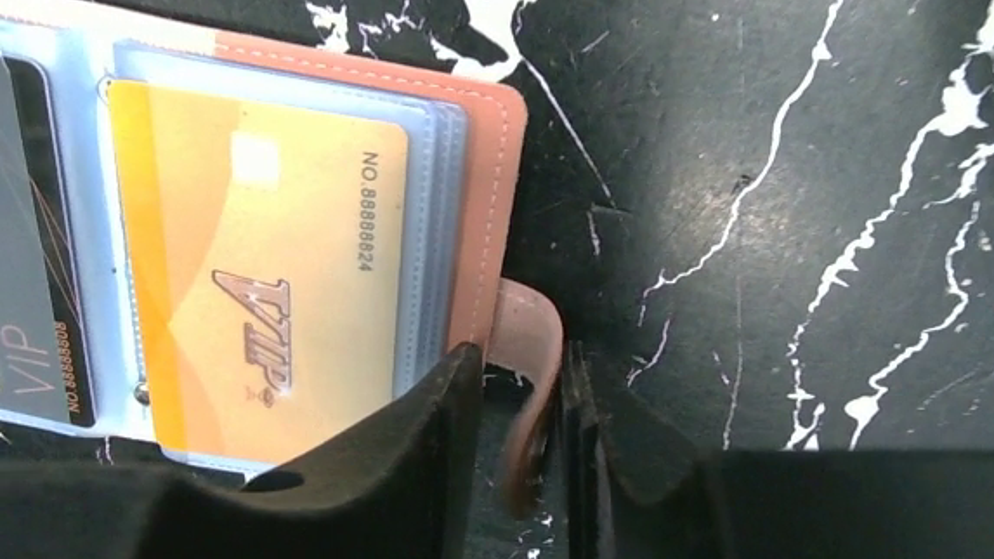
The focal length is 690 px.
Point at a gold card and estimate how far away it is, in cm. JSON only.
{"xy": [264, 210], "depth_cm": 13.0}
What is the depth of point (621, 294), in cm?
14.8
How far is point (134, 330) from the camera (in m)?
0.146
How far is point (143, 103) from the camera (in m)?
0.121
